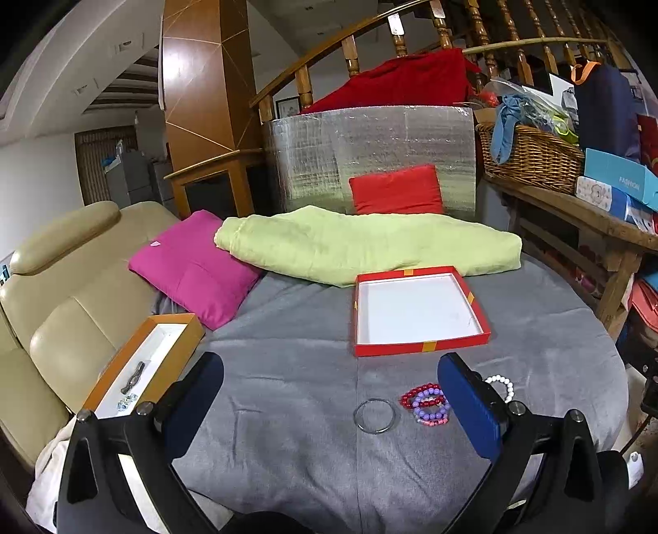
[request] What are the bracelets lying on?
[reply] They are lying on a grey, padded bed-like surface.
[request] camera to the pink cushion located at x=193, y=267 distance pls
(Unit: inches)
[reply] 25.1
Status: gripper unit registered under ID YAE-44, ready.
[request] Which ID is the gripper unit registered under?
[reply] The gripper unit is registered under ID YAE-44.
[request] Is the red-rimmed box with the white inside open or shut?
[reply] Open
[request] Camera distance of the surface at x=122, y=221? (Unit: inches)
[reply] 29.2
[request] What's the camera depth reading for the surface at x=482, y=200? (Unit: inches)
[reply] 42.9
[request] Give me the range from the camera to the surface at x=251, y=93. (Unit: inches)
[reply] 40.4
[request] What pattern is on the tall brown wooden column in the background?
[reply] It has thin, light diagonal lines crossing its surface.
